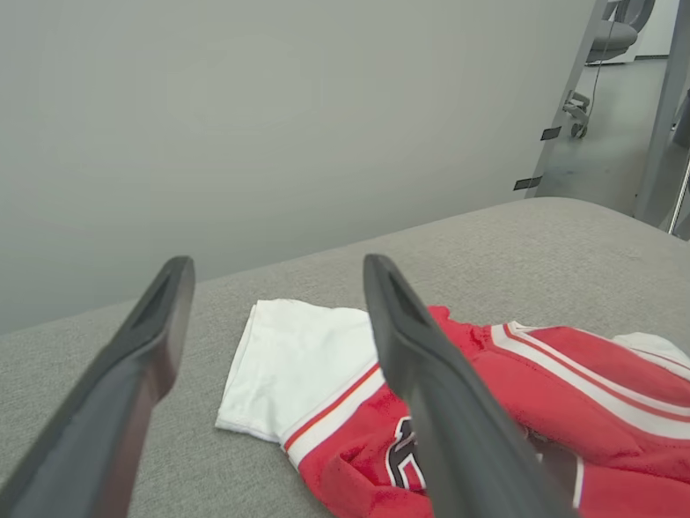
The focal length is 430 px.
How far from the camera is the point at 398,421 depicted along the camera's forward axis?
236 mm

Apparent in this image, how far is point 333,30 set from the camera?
20.17 inches

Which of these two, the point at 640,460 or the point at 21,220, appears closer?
the point at 640,460

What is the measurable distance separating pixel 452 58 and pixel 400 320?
24.42 inches

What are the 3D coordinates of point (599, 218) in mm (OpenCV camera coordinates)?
(315, -53, 596)

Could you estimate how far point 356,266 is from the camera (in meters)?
0.434

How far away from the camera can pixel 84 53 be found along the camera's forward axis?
15.40 inches

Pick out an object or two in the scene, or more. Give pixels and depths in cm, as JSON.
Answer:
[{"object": "garment", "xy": [568, 399], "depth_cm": 25.0}]

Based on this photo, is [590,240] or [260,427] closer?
[260,427]

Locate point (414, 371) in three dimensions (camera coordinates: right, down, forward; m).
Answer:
(0.012, 0.020, 0.083)

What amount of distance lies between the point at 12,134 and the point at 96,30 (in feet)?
0.474

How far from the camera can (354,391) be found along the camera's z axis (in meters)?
0.277

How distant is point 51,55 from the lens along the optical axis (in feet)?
1.235

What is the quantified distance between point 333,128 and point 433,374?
1.794 feet

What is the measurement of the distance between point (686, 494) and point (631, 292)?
24.8 centimetres

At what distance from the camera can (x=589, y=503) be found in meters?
0.228

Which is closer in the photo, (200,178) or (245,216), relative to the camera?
(200,178)

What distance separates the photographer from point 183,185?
527 millimetres
